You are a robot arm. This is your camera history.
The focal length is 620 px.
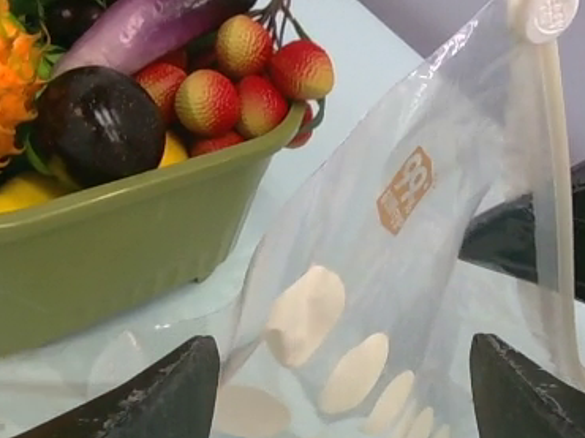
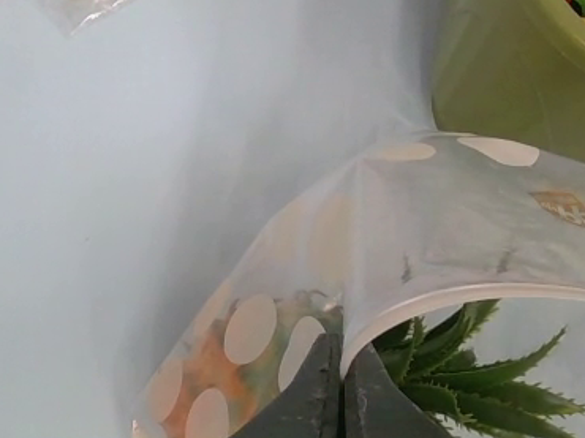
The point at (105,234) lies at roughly 36 cm from the camera.
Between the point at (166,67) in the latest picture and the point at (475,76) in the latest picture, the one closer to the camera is the point at (475,76) in the latest picture.
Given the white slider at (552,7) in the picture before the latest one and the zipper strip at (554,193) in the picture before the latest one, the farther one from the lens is the zipper strip.
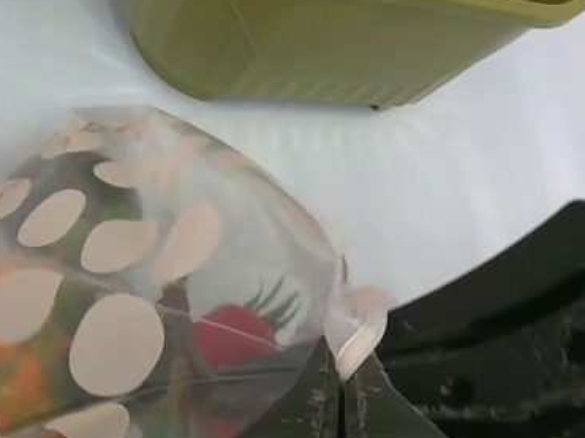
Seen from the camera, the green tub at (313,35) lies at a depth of 33 cm.
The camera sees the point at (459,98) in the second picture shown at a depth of 35 cm.
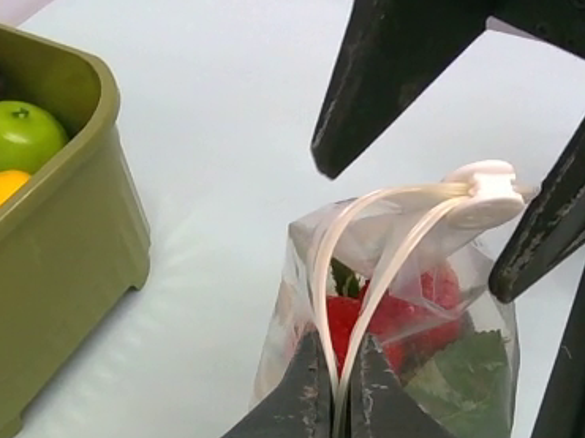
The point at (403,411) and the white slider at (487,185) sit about 5 cm from each other.
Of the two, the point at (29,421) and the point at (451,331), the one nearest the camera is the point at (451,331).
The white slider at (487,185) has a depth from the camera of 12 cm.
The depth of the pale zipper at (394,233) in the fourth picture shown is 12 cm.
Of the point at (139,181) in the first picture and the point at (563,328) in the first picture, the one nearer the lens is the point at (563,328) in the first picture.
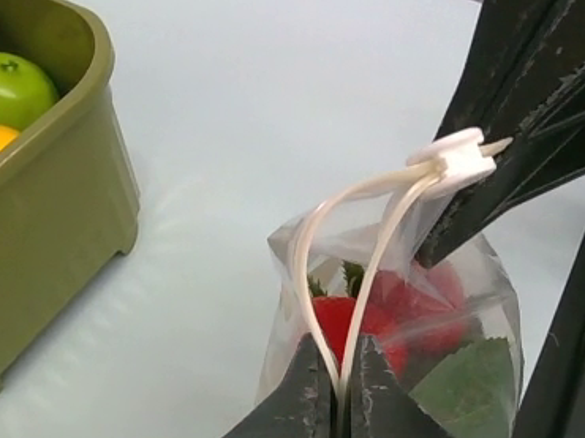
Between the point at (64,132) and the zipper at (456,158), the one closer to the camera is the zipper at (456,158).
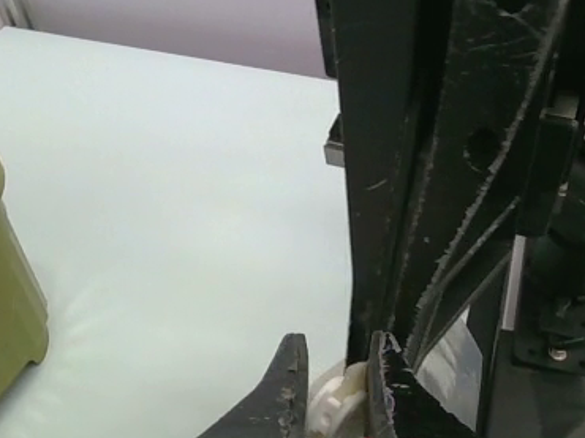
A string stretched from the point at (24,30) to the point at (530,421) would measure 84 cm.
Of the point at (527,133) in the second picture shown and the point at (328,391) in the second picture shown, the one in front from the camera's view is the point at (328,391) in the second picture shown.
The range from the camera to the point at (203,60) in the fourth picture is 72 cm.
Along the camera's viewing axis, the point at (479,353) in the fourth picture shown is 16 cm out.
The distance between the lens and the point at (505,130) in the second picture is 32 cm.
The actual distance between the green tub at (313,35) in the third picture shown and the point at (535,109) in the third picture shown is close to 31 cm.
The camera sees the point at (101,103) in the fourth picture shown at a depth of 40 cm.
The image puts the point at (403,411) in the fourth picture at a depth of 9 cm.
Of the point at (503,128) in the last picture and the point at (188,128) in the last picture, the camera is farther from the point at (188,128) in the last picture.
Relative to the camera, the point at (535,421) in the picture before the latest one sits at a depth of 40 cm.
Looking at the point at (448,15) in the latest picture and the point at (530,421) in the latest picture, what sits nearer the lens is the point at (448,15) in the latest picture.
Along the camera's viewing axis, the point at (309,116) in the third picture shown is 46 cm out.
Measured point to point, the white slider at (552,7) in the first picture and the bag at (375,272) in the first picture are 10 cm apart.
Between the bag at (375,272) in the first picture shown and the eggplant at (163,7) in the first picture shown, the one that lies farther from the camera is the eggplant.
